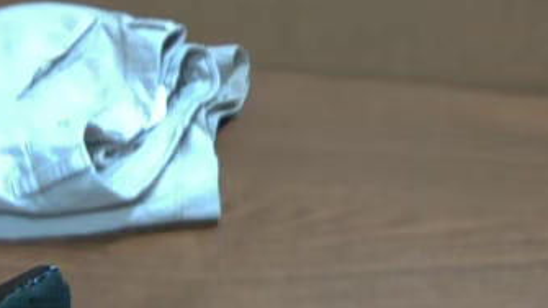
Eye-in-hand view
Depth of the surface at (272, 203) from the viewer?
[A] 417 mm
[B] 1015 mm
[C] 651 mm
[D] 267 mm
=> A
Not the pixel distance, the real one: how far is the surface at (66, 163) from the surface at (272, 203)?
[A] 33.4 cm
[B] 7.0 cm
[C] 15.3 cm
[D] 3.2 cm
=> C
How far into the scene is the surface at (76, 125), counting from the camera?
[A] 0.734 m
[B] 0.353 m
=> B
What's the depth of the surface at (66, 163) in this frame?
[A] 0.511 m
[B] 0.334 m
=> B
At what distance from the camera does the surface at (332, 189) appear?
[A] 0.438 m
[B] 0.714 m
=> A
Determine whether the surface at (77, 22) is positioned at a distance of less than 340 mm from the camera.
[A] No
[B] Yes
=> A
